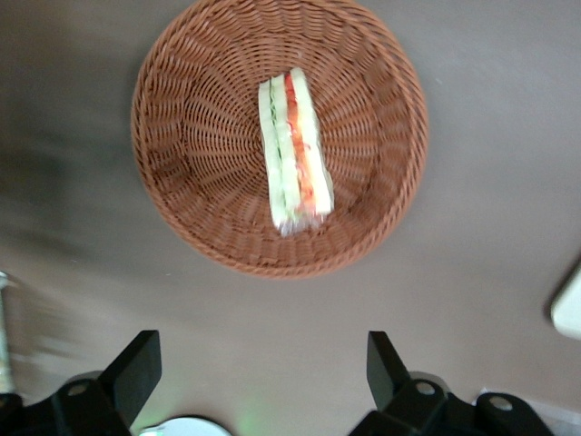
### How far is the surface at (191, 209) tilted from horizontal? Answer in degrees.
55 deg

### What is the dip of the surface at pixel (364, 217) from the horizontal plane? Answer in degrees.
61 deg

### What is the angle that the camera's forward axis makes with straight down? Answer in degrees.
25 deg

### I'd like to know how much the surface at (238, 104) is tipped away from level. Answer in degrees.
11 deg

